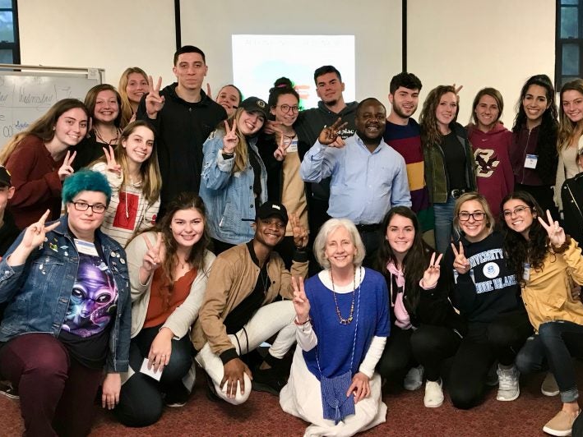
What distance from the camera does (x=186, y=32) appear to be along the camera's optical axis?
20.2 ft

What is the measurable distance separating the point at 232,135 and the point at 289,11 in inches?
128

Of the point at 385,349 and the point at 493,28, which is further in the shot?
the point at 493,28

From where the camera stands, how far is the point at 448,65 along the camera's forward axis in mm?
6283

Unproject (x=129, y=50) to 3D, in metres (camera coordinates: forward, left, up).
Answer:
(6.25, 1.57, 1.64)

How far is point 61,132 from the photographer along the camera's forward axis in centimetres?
328

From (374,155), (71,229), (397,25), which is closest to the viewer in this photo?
(71,229)

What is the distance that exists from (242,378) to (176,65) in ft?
5.95

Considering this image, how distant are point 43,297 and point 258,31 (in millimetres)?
4161

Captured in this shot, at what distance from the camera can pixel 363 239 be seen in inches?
134

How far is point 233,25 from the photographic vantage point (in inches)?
241

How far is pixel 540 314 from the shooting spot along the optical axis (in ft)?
9.71

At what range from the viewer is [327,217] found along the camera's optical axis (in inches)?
146

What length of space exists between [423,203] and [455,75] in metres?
3.15

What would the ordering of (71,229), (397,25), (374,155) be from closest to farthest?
(71,229)
(374,155)
(397,25)

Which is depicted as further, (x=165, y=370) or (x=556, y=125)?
(x=556, y=125)

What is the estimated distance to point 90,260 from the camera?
2.71 metres

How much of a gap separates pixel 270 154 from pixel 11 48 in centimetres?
417

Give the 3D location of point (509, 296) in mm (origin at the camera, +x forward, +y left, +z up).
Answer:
(3079, -1095, -395)

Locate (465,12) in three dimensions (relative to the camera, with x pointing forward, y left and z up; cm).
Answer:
(626, -176, 209)

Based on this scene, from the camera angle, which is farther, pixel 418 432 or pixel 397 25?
pixel 397 25

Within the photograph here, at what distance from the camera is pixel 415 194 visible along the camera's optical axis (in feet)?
11.9

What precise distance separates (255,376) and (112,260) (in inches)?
41.6
